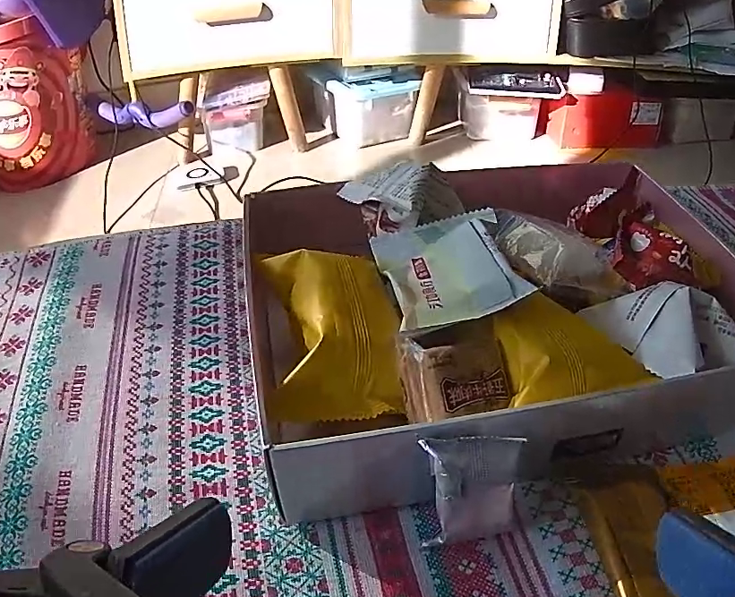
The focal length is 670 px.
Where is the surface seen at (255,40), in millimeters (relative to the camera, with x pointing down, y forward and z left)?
(-448, 1093, 201)

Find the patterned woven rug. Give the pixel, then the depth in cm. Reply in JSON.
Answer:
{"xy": [17, 388], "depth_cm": 31.4}

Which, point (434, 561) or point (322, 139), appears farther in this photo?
point (322, 139)

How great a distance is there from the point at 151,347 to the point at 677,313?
10.16 inches

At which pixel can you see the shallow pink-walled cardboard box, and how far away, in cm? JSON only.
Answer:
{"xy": [724, 390], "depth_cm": 25.4}

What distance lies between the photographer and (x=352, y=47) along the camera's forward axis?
1.121 m

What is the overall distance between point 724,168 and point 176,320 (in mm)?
1257

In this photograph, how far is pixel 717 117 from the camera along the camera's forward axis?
129.5 centimetres

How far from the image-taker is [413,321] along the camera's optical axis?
0.270 m

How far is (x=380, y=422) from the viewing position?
0.870 ft

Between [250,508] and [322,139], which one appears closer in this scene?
[250,508]

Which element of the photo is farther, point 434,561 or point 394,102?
point 394,102

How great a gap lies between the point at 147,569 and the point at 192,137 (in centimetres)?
120.2

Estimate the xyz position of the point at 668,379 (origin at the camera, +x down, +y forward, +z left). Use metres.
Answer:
(0.031, 0.243, -0.118)

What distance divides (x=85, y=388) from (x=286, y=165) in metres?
0.953

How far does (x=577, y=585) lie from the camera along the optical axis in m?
0.221

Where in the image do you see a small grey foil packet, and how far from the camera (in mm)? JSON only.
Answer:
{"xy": [473, 485], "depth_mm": 221}

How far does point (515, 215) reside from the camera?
384mm

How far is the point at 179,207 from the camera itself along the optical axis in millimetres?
1110

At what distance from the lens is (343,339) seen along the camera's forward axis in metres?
0.269
